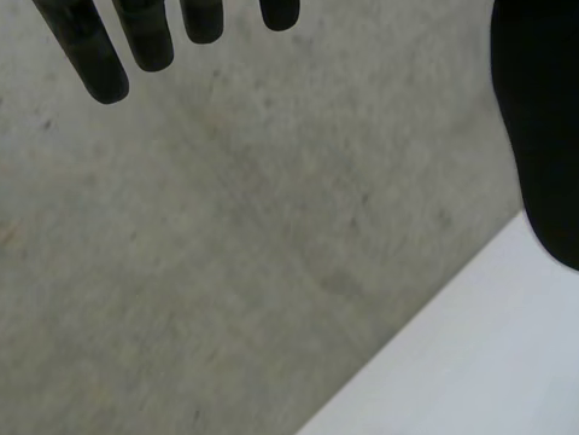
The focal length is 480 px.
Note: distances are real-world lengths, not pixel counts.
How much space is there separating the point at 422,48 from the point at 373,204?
257 millimetres

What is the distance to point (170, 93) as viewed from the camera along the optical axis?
61.3cm

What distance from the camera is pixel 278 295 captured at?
617mm

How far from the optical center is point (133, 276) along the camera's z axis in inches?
22.73

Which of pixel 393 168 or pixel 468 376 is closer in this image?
pixel 468 376

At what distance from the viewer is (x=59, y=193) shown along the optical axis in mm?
568

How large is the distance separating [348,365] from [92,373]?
0.32m

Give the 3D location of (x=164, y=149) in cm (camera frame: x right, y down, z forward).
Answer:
(-15.9, -8.8, 60.3)

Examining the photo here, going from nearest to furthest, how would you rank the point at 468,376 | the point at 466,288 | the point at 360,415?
the point at 468,376
the point at 360,415
the point at 466,288

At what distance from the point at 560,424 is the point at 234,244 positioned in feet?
1.31

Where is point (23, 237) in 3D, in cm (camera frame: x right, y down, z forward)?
(-31.2, 2.3, 55.4)

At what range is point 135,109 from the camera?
600mm

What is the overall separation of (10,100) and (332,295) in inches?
18.47

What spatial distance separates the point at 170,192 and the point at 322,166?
20.6cm

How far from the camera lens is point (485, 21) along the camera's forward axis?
29.24 inches

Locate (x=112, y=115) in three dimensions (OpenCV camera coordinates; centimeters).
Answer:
(-22.3, -12.9, 59.3)

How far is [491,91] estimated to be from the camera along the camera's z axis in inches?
28.71

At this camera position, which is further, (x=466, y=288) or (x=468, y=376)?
(x=466, y=288)

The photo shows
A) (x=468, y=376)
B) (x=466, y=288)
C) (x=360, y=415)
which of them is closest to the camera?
(x=468, y=376)

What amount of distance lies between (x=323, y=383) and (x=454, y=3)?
1.982 feet

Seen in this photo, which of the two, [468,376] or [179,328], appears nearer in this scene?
[468,376]

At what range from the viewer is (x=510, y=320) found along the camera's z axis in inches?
18.54

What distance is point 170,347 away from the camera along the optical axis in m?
0.58
